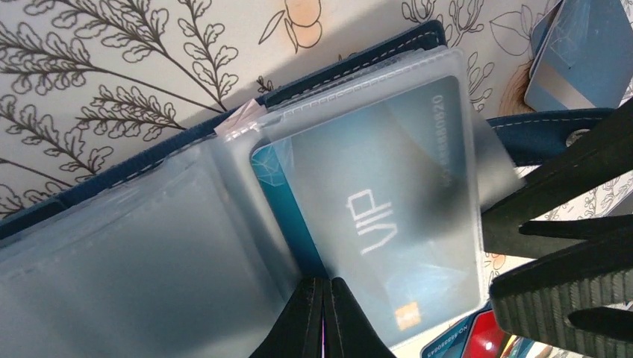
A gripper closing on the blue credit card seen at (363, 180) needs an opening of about 5.4 cm.
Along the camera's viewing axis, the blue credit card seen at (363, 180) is 8.3 cm out.
